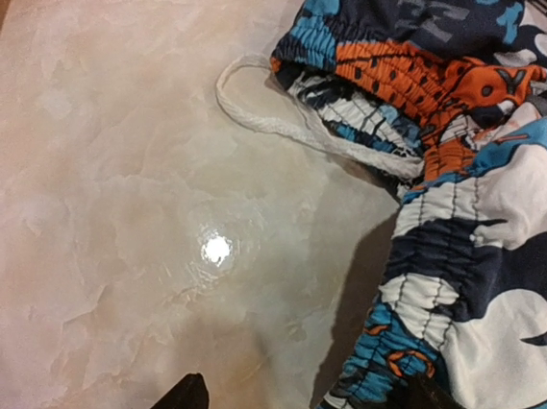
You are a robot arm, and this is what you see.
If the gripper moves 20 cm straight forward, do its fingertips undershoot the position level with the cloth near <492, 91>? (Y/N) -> N
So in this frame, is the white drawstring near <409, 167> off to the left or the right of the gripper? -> right
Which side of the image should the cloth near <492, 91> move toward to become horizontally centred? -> left
